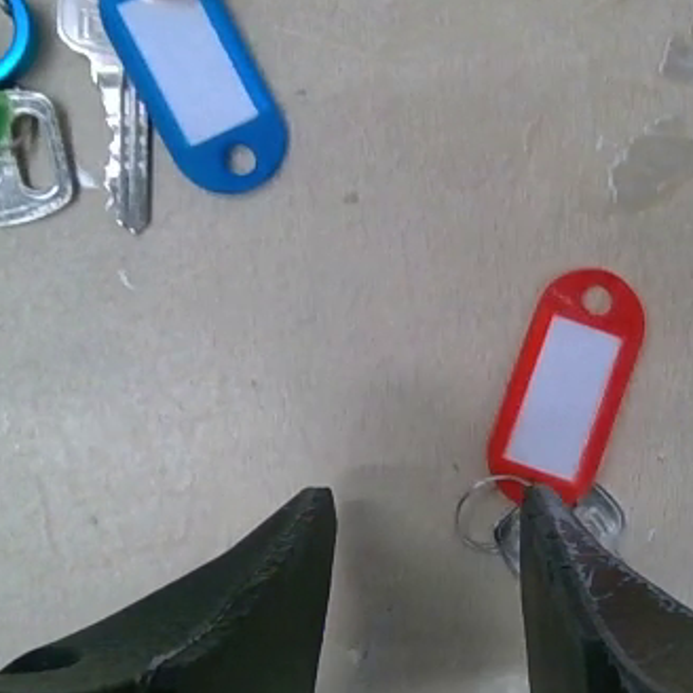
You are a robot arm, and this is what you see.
> Measuring the gap starting at the blue-tagged key @ (191, 66) and ending at the gripper, which direction would the ruler point, from the camera's view, right or left?
A. right
B. left
A
> If the image were wrongly displayed as its mirror image, which way would one look from the red-tagged key @ (584, 336) to find the blue-tagged key @ (191, 66), left or right?
A. right
B. left
A
